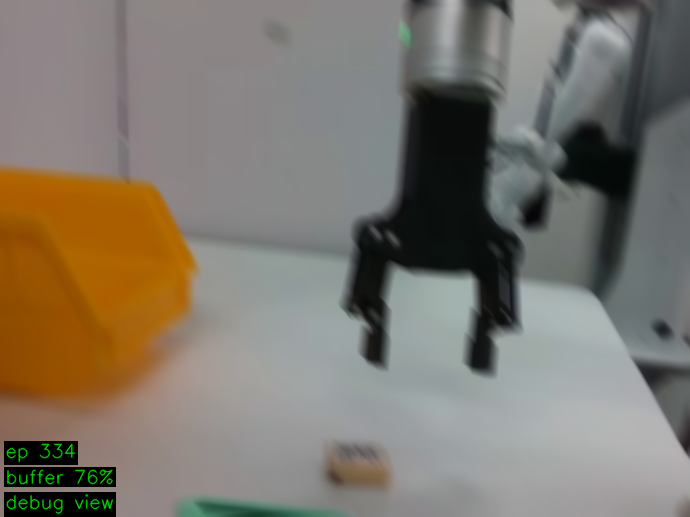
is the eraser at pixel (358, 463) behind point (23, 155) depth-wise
no
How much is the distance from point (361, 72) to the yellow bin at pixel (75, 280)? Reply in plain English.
The segment joining point (361, 72) and the yellow bin at pixel (75, 280) has a length of 50.0 centimeters.
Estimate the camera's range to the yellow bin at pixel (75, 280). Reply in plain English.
The yellow bin at pixel (75, 280) has a depth from the camera of 37.5 centimeters.
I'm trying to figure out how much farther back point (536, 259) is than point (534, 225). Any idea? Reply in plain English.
The additional distance from the camera to point (536, 259), beyond point (534, 225), is 44.5 centimeters.
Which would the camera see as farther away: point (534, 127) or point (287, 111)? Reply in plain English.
For point (534, 127) versus point (287, 111), the deeper object is point (534, 127).
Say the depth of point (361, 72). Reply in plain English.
The picture puts point (361, 72) at a depth of 78.0 centimeters.
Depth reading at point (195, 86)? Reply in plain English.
The range from the camera to point (195, 86) is 82.1 centimeters.
